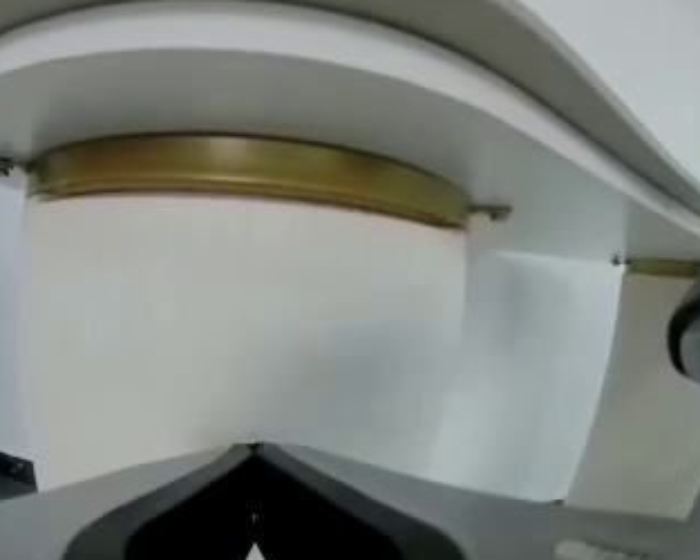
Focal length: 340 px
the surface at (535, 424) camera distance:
799mm
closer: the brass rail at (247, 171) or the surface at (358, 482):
the surface at (358, 482)
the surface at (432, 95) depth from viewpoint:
114mm
